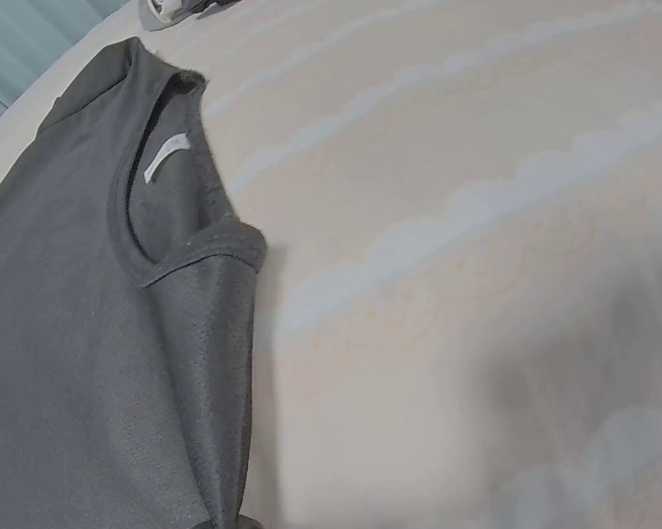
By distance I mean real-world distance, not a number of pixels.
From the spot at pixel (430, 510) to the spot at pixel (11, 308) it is 234 millimetres.
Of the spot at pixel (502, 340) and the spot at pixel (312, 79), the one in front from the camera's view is the spot at pixel (502, 340).
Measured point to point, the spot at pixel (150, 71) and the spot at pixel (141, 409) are 250 millimetres apart.
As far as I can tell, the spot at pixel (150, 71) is 224 millimetres from the camera.
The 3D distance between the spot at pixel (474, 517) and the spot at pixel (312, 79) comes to 197 millimetres.
